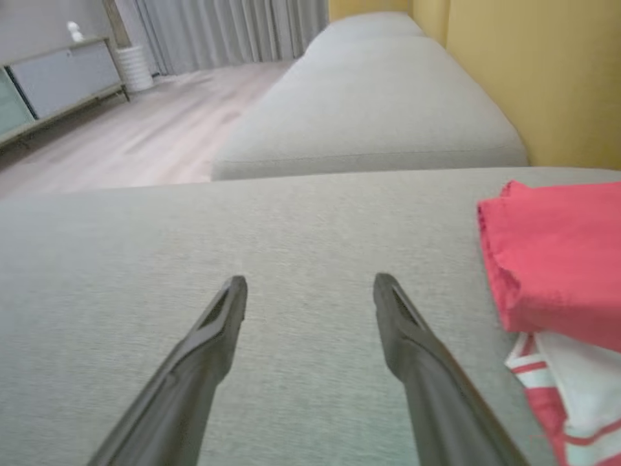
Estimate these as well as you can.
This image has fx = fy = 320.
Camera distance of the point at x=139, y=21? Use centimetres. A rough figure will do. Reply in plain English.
The point at x=139, y=21 lies at roughly 333 centimetres from the camera.
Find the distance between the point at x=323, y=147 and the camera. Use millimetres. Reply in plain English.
Looking through the camera, the point at x=323, y=147 is about 544 millimetres away.
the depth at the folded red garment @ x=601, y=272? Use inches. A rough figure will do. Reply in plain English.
The camera sees the folded red garment @ x=601, y=272 at a depth of 6 inches.
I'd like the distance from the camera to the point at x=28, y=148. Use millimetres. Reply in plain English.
Seen from the camera, the point at x=28, y=148 lies at a depth of 2048 millimetres.
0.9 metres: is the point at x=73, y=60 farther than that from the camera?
Yep
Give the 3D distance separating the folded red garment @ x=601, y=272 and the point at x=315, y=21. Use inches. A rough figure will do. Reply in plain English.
The Euclidean distance from the folded red garment @ x=601, y=272 to the point at x=315, y=21 measures 142 inches.
